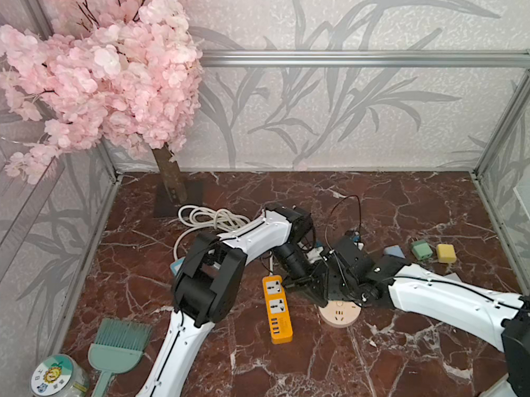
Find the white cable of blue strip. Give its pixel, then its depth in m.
(196, 217), 1.098 m
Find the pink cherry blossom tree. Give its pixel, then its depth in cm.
(117, 66), 59.0 cm
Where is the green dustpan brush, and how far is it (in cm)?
(119, 346), 87.5 cm
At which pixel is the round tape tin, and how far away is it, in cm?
(61, 380), 75.2 cm
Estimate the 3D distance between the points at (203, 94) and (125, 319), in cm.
61.4
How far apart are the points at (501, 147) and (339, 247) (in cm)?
76.0
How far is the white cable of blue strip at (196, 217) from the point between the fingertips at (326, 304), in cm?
44.2
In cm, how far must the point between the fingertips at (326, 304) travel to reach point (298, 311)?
7.5
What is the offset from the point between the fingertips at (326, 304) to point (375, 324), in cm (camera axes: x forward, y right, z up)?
1.2, 11.7, -5.0
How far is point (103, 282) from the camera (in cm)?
98.6
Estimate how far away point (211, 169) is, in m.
1.255
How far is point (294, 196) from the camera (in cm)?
116.7
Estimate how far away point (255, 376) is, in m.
0.842
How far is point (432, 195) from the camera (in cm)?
117.4
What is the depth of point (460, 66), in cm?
100.7
